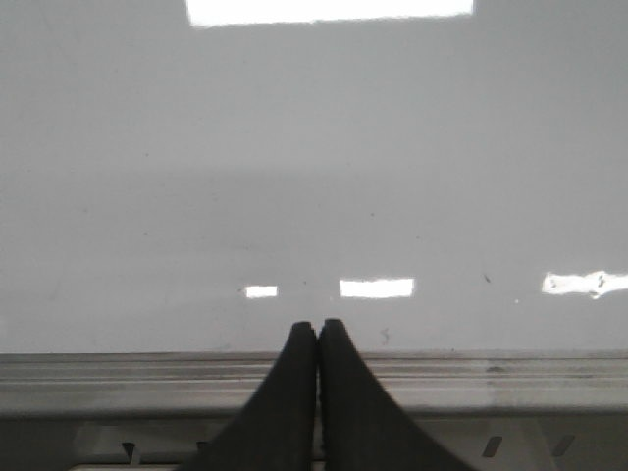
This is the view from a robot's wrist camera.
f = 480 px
What is the depth value of the surface at <232, 322>? approx. 6.4 in
From the camera's point of view, is the surface at <528, 340> or the surface at <363, 434> farther away? the surface at <528, 340>
Can you tell how far the surface at <442, 364> is from the camera? approx. 6.2 in
The surface at <330, 400> or the surface at <479, 202>: which one is nearer the camera? the surface at <330, 400>
